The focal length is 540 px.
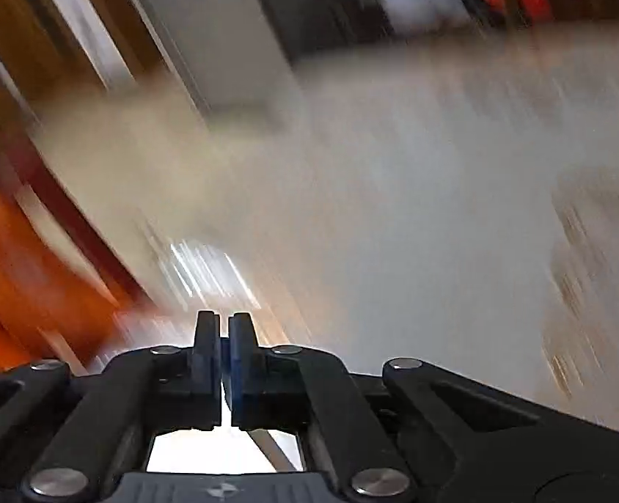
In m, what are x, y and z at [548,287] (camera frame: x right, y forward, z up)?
(0.164, 0.349, -0.028)

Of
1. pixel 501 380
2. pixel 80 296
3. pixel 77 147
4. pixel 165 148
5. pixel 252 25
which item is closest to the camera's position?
pixel 501 380

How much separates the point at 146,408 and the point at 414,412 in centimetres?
4.0

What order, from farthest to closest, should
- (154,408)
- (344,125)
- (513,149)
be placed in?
1. (344,125)
2. (513,149)
3. (154,408)

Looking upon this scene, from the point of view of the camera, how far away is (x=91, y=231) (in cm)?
95.6

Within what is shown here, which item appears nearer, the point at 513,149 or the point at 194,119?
the point at 513,149

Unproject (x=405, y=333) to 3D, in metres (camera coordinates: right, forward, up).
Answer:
(0.067, 0.371, -0.056)

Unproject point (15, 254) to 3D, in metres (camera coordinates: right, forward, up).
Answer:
(-0.462, 0.780, -0.013)

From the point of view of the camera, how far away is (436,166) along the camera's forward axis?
483mm

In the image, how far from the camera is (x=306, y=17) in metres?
2.075

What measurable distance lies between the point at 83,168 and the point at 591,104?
2.674m

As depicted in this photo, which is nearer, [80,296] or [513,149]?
[513,149]

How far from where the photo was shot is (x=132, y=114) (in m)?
2.952

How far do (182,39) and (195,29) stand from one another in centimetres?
8.9

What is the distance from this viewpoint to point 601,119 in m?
0.437

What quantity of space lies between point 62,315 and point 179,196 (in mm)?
1338

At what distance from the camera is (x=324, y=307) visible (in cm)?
41.4

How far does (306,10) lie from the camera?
2071mm

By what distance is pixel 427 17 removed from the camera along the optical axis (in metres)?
1.597

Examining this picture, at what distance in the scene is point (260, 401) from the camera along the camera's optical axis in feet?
0.296

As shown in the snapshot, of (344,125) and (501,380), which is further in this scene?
(344,125)

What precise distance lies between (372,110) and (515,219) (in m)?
0.247

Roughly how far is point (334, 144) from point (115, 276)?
1.953 feet
